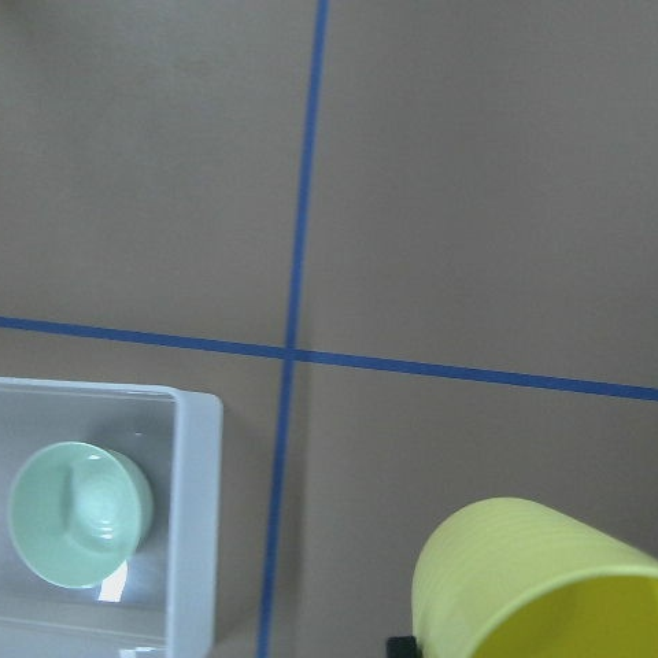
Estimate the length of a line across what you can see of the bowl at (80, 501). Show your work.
Real size ≈ 12.2 cm
Opposite edges: (11, 495), (144, 536)
Apparent size = √((144 − 11)² + (536 − 495)²) = 139 px
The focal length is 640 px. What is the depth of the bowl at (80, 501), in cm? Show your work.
Depth = focal length × real size ÷ apparent size = 640 × 12.2 ÷ 139 = 56.2 cm
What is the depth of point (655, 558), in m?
0.513
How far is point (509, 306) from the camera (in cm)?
54.2
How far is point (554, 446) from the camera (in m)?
0.529
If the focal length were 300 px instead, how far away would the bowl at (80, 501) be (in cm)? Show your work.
Depth = focal length × real size ÷ apparent size = 300 × 12.2 ÷ 139 = 26.3 cm
